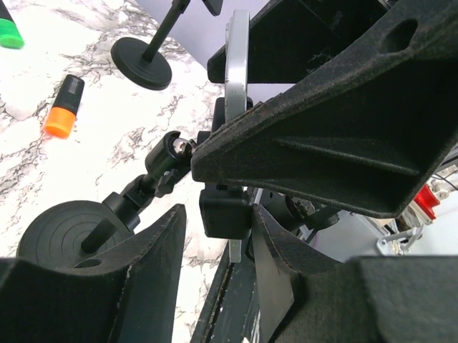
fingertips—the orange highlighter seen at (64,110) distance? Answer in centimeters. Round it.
29
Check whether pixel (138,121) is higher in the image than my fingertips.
yes
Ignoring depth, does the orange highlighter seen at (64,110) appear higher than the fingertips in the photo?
yes
